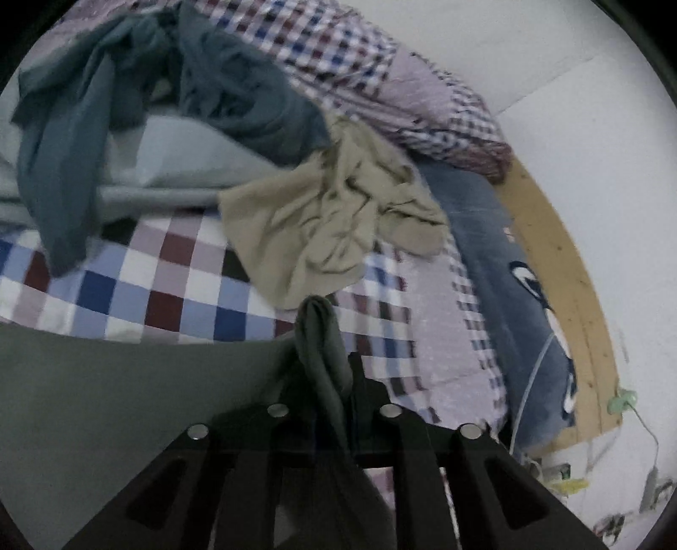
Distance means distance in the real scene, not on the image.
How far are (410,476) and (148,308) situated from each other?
0.567ft

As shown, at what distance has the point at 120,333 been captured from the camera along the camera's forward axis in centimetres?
12.2

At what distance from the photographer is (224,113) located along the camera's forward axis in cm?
19.4

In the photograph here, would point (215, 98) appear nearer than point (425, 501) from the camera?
No

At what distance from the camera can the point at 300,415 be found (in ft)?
0.26

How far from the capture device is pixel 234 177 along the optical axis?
0.638 ft

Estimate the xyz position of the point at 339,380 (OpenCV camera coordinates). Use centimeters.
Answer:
(0.2, 3.2, 9.3)

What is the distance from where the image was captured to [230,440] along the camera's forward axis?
6.8 centimetres

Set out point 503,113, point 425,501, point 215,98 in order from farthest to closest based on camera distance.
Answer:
1. point 503,113
2. point 215,98
3. point 425,501

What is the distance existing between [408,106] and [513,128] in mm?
907

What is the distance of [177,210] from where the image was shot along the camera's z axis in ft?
0.59

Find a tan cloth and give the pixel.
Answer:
[330,219]

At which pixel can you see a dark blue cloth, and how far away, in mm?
[237,84], 184 mm

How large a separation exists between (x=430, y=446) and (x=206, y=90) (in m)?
0.31

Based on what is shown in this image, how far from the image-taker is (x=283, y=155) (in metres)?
0.25

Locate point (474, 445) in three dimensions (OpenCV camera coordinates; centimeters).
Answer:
(4.2, 4.5, 6.0)

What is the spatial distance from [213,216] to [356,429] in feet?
0.68

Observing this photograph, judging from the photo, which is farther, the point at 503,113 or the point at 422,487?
the point at 503,113

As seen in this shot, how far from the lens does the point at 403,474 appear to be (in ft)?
0.17
